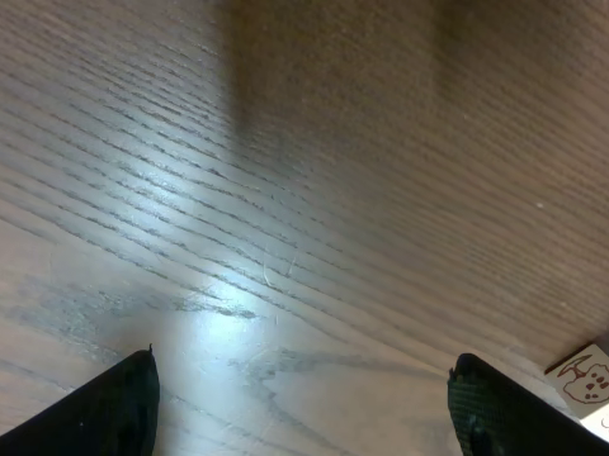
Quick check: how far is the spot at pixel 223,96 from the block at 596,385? As the crow flies, the spot at pixel 223,96 to the block at 596,385 is 21.5 cm.
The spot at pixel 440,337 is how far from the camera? From where the picture was taken, the spot at pixel 440,337 is about 20.1 cm away.
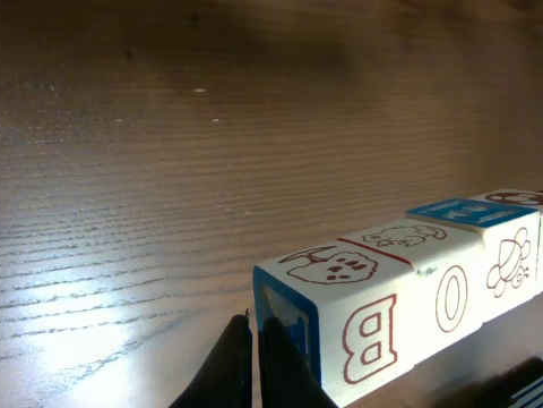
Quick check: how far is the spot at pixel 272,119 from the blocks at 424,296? As the crow flies, the spot at pixel 272,119 to the blocks at 424,296 is 14.5 cm.
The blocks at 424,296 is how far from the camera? From where the picture was taken, the blocks at 424,296 is about 10.0 cm away.
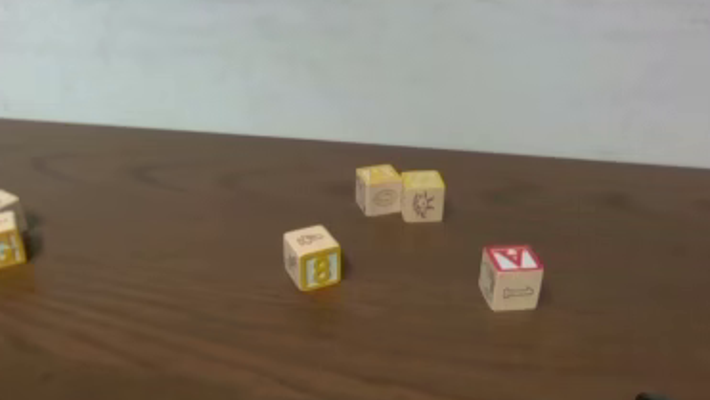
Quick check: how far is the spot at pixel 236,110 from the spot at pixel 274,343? As the crow flies, the spot at pixel 236,110 to the spot at pixel 274,343 is 33.6 cm.
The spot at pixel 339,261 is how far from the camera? From where the picture was taken, the spot at pixel 339,261 is about 40.9 cm away.
